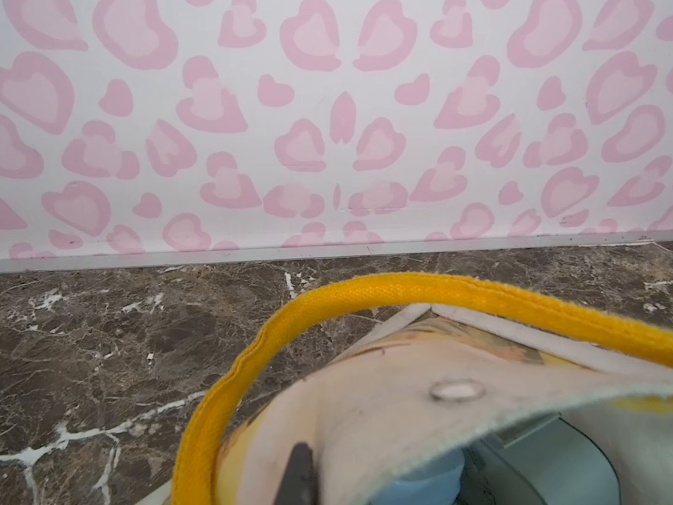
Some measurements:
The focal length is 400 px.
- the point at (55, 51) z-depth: 351 millimeters
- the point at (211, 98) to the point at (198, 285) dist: 196 millimeters
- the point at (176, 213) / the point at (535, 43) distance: 434 millimeters
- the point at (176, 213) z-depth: 487 millimeters
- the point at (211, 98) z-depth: 400 millimeters
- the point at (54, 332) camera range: 412 millimeters
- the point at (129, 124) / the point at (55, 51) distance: 83 millimeters
